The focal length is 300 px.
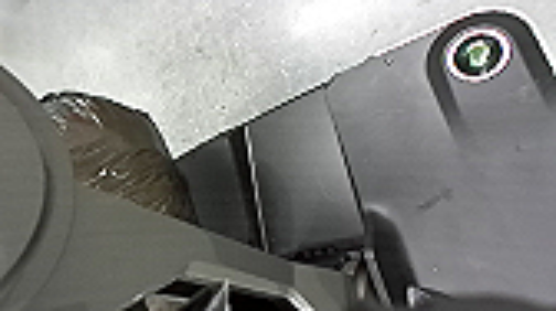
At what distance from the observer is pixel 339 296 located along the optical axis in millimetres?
306

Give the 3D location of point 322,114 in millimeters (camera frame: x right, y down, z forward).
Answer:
(72, -65, 472)

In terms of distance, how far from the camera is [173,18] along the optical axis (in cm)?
91.4

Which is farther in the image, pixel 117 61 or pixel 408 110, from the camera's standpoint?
pixel 117 61

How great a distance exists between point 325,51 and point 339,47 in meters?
0.031

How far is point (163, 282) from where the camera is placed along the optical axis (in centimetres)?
18.0

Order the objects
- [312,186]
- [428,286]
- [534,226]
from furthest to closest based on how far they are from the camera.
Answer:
[312,186], [428,286], [534,226]

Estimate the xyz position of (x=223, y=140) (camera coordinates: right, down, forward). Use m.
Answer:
(-0.095, -0.026, 0.531)

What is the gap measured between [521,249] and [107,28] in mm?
1293

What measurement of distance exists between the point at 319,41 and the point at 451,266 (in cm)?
54.1

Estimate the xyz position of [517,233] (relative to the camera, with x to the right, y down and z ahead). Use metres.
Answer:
(0.241, 0.078, 0.299)

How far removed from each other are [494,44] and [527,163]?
0.125 meters

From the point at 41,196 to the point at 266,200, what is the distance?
38.8 centimetres

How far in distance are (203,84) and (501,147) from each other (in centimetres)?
75.4

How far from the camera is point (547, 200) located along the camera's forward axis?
28.8 centimetres

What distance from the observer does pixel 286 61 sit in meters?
0.738

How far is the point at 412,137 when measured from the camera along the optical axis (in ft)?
1.145

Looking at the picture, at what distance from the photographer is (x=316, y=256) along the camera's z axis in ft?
1.466

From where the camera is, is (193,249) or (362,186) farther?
(362,186)

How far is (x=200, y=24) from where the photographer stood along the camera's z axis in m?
0.863

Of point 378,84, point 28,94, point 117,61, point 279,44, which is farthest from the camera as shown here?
point 117,61

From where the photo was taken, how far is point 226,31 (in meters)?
0.818

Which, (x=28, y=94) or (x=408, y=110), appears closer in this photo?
(x=28, y=94)
